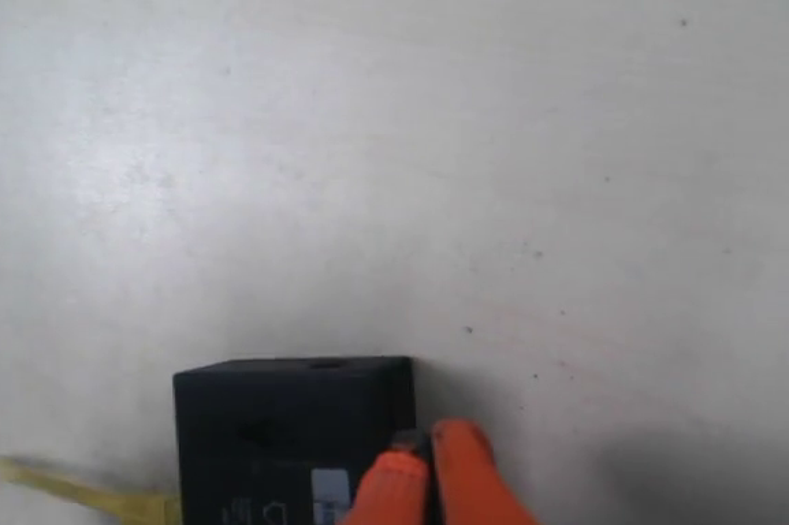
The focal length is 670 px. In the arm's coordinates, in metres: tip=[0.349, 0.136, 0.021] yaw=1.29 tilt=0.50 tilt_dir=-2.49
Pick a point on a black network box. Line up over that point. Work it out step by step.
Black network box: at (281, 436)
Where the gripper would land: (504, 430)
Error right in the image ≈ -0.046 m
Error up in the image ≈ -0.001 m
Image right, in the arm's axes = (cos(yaw), sin(yaw)) = (cos(1.29), sin(1.29)) = (0.277, 0.961)
Image up, in the arm's axes = (-sin(yaw), cos(yaw)) = (-0.961, 0.277)
Move = error right × image right + error up × image up = -0.046 × (0.277, 0.961) + (-0.001) × (-0.961, 0.277) = (-0.012, -0.044) m
Target = tip + move = (0.349, 0.136) + (-0.012, -0.044) = (0.337, 0.092) m
Distance to move = √((-0.012)² + (-0.044)²) = 0.046 m
Already lined up (within 0.02 m)? 0.046 ≥ 0.02, so no
